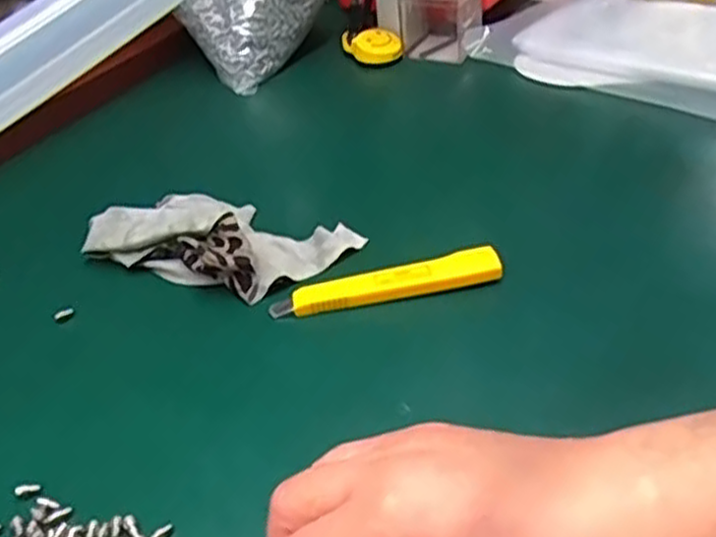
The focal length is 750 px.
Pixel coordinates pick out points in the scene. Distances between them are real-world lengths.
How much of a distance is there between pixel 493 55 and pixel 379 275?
0.320 metres

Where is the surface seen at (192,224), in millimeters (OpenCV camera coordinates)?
(-95, -25, 432)

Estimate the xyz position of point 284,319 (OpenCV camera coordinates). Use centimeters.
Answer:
(-4.0, 2.7, 40.6)

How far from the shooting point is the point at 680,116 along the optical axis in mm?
540

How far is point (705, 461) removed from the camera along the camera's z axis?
0.757 ft

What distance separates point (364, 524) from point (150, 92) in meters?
0.574

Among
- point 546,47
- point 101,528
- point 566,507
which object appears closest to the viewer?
point 566,507

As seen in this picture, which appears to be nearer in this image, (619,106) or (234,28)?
(619,106)

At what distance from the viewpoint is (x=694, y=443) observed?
0.777ft

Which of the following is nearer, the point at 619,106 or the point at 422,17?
the point at 619,106

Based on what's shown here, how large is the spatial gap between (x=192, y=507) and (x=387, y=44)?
47.0 cm

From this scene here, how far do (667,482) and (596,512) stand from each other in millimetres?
25

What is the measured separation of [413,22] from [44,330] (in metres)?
0.434

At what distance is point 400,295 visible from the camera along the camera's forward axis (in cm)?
40.2

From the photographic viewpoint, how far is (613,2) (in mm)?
687

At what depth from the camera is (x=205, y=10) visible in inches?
25.83

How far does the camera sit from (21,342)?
41.5 cm

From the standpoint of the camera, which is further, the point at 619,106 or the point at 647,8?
the point at 647,8

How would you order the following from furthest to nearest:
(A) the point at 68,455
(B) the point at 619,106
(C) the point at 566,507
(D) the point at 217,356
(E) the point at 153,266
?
(B) the point at 619,106 → (E) the point at 153,266 → (D) the point at 217,356 → (A) the point at 68,455 → (C) the point at 566,507

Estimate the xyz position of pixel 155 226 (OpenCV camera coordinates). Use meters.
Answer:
(-0.119, -0.025, 0.440)

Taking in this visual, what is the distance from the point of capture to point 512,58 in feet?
2.120

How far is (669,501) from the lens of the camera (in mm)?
224

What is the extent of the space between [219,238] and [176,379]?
9.3 cm
